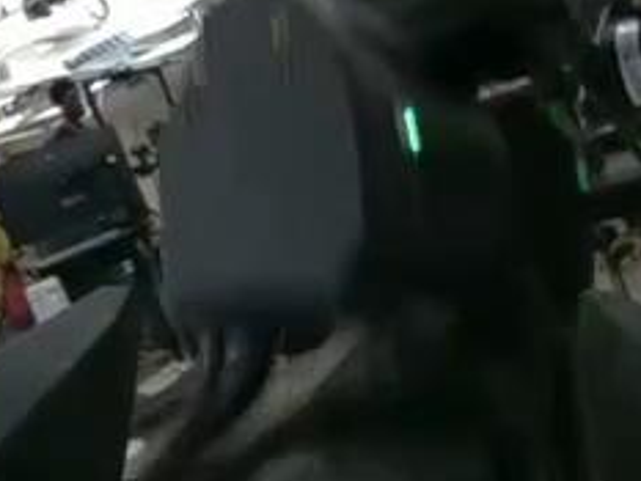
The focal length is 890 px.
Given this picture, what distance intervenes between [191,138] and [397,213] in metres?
0.052

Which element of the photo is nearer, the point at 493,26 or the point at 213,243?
the point at 213,243

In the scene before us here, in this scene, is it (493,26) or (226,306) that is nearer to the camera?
(226,306)

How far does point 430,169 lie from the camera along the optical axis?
19.0 cm

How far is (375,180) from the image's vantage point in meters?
0.173

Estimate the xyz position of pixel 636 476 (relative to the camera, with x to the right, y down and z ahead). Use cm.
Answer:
(3.3, 2.4, 9.6)

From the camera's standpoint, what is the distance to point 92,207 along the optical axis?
420.4 cm

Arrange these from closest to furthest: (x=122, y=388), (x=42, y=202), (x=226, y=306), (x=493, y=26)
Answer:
(x=122, y=388), (x=226, y=306), (x=493, y=26), (x=42, y=202)

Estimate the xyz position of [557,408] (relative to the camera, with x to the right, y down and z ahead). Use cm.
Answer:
(5.8, 4.1, 22.5)

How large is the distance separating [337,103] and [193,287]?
0.051 m

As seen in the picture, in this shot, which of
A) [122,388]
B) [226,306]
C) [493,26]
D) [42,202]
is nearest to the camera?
[122,388]

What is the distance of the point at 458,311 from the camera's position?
8.17 inches

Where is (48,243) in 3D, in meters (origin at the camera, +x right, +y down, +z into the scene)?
(-1.264, 0.009, 4.078)

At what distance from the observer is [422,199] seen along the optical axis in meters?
0.186

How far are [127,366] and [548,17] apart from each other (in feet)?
0.559

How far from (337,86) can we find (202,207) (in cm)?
4.1

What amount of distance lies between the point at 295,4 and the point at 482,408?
0.103 metres

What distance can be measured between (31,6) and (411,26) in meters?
5.302

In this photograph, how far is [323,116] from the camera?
0.579 ft

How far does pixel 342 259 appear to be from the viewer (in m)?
0.169

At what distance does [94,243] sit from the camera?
164.91 inches

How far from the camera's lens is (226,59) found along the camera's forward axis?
0.195 metres
